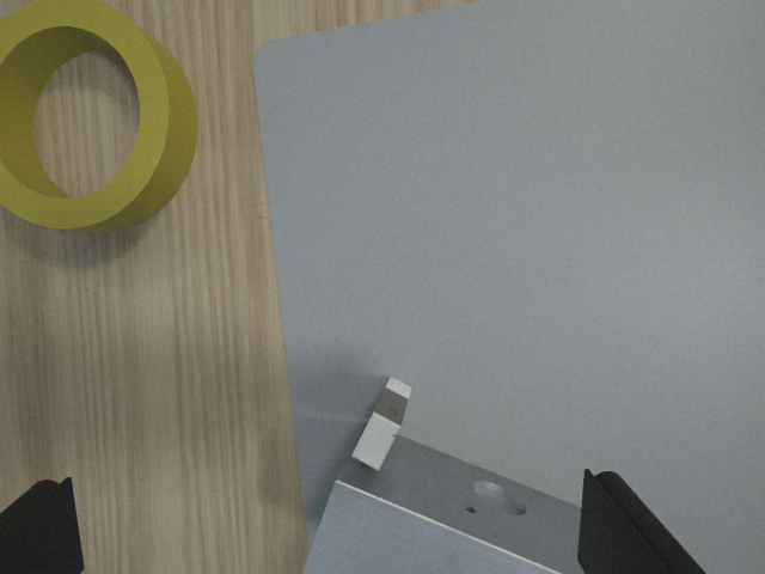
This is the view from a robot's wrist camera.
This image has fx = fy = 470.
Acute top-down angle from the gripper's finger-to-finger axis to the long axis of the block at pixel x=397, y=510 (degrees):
20
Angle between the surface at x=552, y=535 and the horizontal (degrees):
90
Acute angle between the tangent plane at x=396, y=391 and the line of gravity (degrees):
0
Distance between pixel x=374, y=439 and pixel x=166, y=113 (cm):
16
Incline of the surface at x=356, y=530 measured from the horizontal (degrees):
0
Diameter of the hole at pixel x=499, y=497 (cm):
2
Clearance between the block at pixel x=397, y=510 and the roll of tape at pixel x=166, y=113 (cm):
14
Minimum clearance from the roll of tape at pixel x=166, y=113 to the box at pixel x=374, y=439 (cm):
14
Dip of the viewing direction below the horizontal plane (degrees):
82
